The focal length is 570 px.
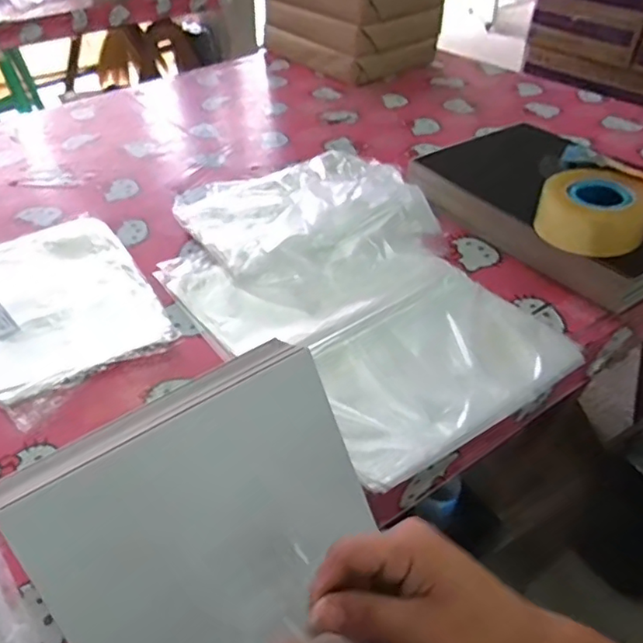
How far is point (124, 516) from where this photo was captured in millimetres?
408

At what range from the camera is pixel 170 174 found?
41.87 inches

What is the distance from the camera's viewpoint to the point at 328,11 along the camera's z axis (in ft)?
4.42

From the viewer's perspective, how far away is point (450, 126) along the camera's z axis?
1.18 m

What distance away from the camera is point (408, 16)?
4.599ft

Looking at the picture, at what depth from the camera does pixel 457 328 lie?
2.280 ft

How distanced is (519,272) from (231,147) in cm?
59.5

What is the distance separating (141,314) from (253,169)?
45.5cm

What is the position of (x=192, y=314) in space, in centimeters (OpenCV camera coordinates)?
(-16.6, -0.8, 73.3)

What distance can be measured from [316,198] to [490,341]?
329 mm

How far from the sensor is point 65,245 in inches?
32.70

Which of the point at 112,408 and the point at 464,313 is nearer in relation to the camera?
the point at 112,408

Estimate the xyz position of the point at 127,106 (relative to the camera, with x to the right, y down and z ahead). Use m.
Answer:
(-0.432, -0.474, 1.295)

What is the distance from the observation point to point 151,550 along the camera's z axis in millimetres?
411

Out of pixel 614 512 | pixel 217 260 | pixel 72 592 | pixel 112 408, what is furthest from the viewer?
pixel 614 512

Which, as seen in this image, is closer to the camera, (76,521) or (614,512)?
(76,521)

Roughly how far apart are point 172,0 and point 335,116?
51.71 inches

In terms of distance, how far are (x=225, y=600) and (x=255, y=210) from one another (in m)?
0.59

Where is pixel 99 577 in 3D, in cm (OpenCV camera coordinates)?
(-16.0, 18.5, 38.9)

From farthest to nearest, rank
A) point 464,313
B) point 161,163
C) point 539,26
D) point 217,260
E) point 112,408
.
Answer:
point 539,26
point 161,163
point 217,260
point 464,313
point 112,408

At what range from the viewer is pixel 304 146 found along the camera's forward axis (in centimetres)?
116.6

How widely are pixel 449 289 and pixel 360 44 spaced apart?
0.81 meters
